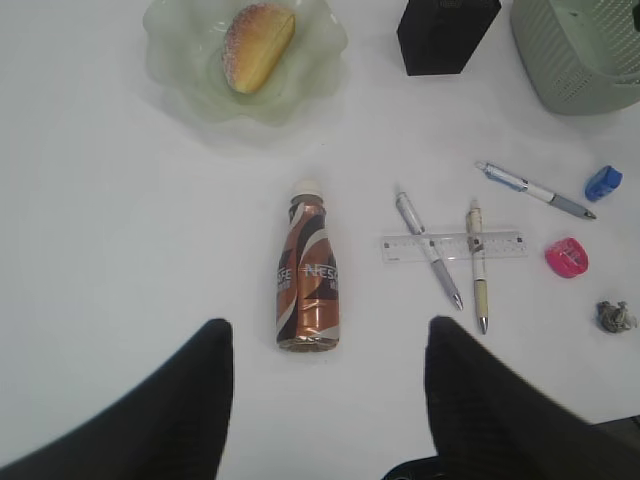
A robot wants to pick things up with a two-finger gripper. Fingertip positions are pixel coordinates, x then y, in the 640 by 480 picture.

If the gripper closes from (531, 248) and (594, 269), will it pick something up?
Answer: Yes

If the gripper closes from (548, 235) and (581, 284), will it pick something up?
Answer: Yes

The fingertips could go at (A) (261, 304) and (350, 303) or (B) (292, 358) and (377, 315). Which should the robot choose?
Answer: A

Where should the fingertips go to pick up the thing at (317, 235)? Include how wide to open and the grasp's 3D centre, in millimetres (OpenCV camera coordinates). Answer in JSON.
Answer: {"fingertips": [[267, 259], [343, 261]], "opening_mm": 74, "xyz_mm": [-14, 35, 473]}

